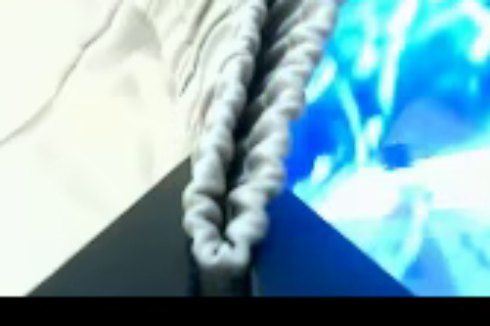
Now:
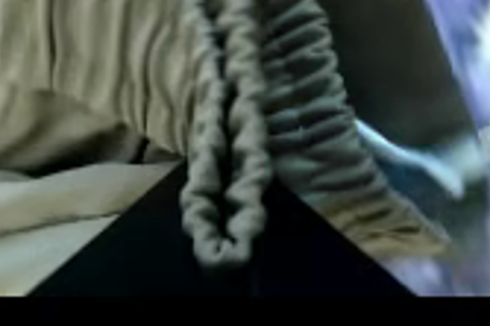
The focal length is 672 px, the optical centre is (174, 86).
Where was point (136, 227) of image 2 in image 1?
on the gripper
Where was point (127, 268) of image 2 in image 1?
on the gripper
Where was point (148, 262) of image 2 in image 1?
on the gripper
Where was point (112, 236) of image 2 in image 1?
on the gripper
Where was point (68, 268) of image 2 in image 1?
on the gripper
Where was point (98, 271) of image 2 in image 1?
on the gripper
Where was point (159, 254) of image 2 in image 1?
on the gripper
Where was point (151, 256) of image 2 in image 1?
on the gripper
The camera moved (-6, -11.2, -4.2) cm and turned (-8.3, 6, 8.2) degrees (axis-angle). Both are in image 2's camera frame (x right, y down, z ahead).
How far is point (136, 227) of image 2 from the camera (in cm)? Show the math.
Same point in image 1: it moves with the camera, so can't triangulate
Estimated depth ≈ 12.5 cm
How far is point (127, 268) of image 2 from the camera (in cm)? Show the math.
Same point in image 1: it moves with the camera, so can't triangulate
Estimated depth ≈ 11.0 cm
